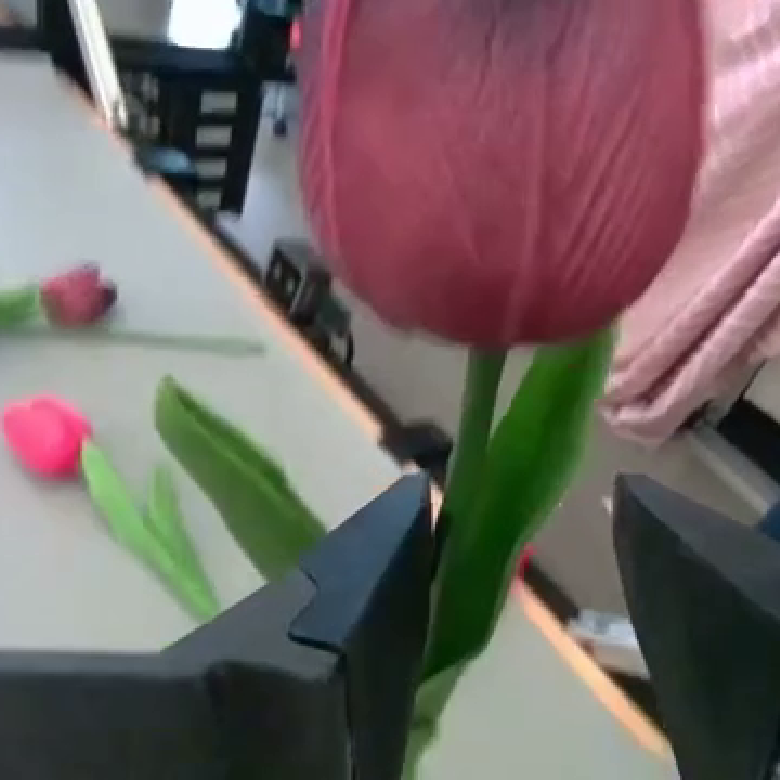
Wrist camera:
Quick check: width of the red tulip at (48, 430) in millimetres? Digits only.
40
Compute the depth of the red tulip at (48, 430) in camera coordinates. I need it in millimetres. Digits only.
351
